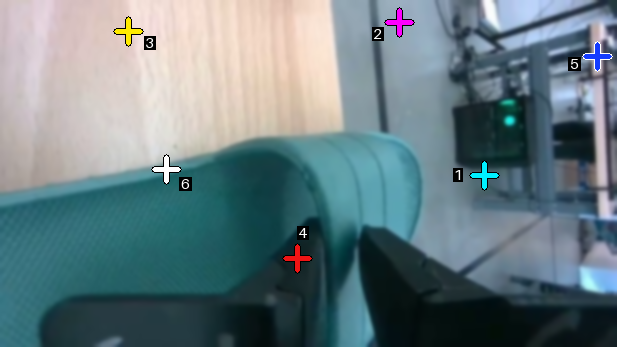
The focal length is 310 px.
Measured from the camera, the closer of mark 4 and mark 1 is mark 4.
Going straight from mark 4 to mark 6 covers 66 mm.
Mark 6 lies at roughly 112 mm from the camera.
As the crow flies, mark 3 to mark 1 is 3089 mm.
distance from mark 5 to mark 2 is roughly 1289 mm
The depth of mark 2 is 2040 mm.
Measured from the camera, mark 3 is 121 mm away.
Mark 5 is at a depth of 2002 mm.
